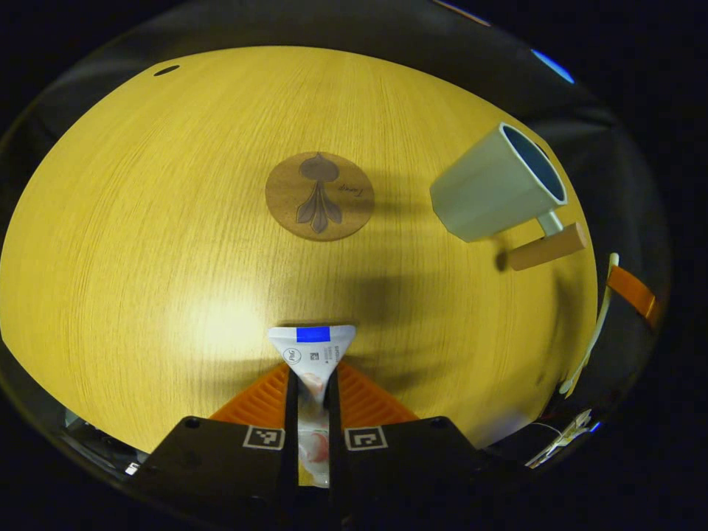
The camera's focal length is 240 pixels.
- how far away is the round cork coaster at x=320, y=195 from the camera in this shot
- Around 16.4 cm
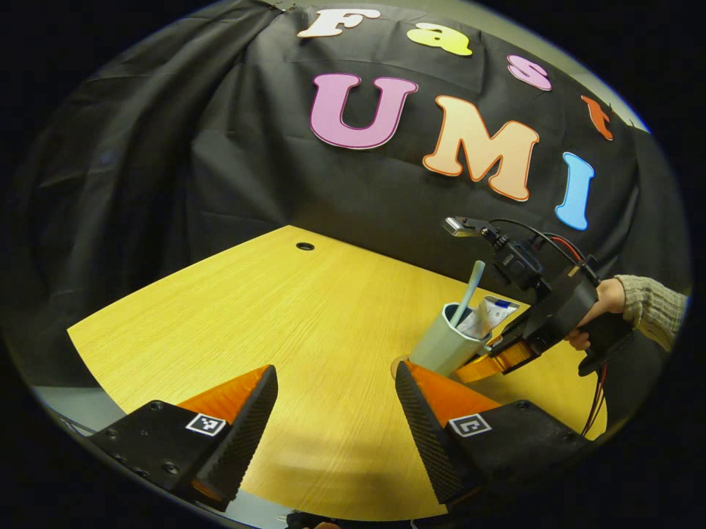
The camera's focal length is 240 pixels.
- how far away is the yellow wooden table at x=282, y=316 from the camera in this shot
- Around 35.8 cm
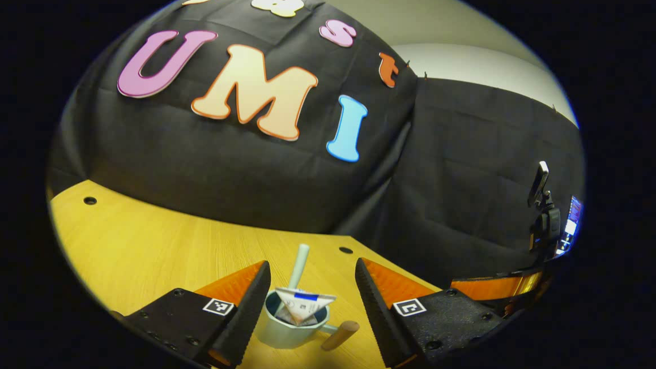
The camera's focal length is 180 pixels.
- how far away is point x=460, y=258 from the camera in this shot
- Around 59.5 cm
